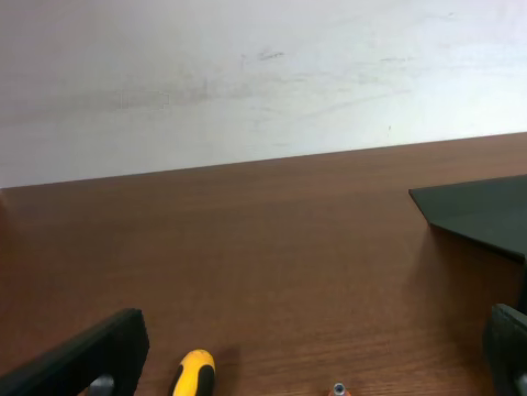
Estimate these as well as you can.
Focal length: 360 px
- lateral offset of the yellow-and-black screwdriver from the gripper fingers?
A) right by 3.3 inches
B) left by 3.3 inches
- B
- Would the yellow-and-black screwdriver remain out ahead of the end effector after it moves 2 inches forward?
A) Yes
B) No
- A
- How far above or below the gripper's pointing line is the yellow-and-black screwdriver in the wrist camera image?
A) up by 5.5 inches
B) down by 5.5 inches
- B
